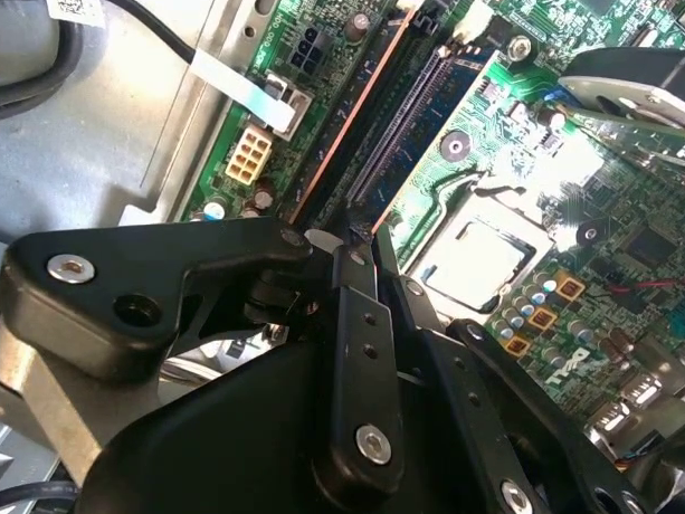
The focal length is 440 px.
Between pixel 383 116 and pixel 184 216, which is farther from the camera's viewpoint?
pixel 184 216

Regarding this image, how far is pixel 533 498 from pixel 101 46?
191 millimetres

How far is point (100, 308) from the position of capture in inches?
2.57

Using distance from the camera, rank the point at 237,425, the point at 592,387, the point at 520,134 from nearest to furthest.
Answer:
the point at 237,425 → the point at 520,134 → the point at 592,387

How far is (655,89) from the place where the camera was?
0.102 m

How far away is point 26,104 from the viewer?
0.164 metres

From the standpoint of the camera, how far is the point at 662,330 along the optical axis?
217 millimetres

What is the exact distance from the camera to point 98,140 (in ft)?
0.583

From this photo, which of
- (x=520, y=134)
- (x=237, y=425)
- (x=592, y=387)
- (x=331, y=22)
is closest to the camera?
(x=237, y=425)

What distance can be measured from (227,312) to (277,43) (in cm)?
9.7

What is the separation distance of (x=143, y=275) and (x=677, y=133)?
122 mm

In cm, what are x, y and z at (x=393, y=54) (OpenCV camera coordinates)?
(1.7, -6.7, 14.6)

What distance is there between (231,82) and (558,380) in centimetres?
21.1

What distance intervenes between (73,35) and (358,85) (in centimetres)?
10.4

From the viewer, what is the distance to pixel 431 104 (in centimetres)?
14.4

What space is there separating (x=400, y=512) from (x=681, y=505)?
6.78 inches

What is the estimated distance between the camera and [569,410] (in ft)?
0.790

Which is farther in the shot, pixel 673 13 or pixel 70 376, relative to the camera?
pixel 673 13

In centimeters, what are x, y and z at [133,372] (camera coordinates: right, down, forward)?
(-3.2, 1.8, 6.7)

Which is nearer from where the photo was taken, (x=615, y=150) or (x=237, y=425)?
(x=237, y=425)

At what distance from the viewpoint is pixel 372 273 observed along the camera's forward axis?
5.01 inches

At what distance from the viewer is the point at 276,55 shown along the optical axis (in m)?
0.151

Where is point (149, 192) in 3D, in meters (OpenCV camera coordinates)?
(-0.082, -0.027, 0.187)
